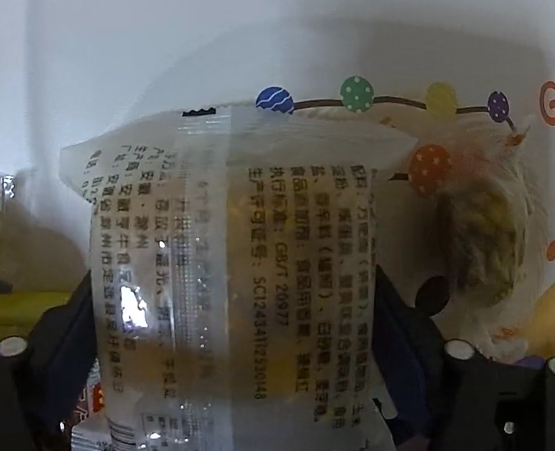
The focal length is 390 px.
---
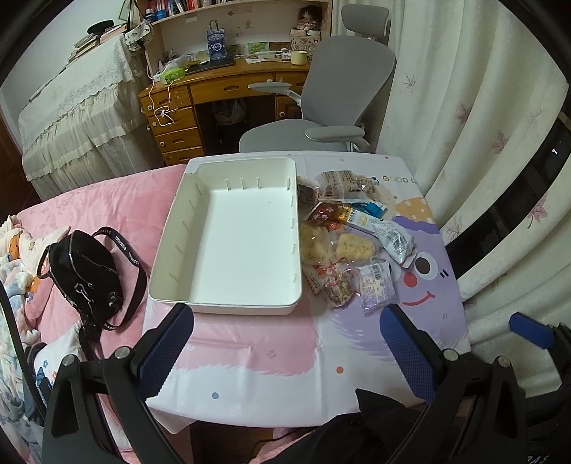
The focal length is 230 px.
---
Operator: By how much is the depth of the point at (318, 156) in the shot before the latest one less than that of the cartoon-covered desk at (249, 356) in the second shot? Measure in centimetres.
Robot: 23.1 cm.
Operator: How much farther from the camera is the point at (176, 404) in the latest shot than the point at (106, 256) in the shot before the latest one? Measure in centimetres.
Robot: 18.4 cm.
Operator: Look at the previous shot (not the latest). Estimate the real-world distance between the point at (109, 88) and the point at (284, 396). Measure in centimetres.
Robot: About 10.6 cm.
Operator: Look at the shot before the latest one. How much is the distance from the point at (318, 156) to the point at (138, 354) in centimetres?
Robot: About 6.5 cm.
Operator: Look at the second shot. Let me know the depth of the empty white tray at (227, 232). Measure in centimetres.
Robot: About 46.3 cm.
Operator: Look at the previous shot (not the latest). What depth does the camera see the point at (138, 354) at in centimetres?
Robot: About 8.4 cm.
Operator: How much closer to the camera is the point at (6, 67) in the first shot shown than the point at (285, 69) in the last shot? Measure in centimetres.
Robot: 89.8 cm.
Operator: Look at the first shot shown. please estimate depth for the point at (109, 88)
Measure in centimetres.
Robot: About 11.2 cm.
